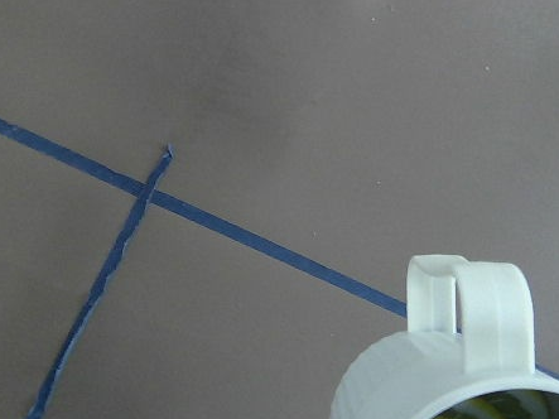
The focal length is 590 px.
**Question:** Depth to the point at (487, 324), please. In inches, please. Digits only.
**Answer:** 6.8

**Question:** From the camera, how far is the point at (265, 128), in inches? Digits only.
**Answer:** 16.6

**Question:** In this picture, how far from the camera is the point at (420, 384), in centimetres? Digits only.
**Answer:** 17.6

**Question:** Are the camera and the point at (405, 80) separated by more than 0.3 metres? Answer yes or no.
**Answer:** yes

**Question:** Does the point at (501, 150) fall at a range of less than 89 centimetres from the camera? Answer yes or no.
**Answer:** yes

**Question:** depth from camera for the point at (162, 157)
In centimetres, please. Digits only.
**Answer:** 41.2

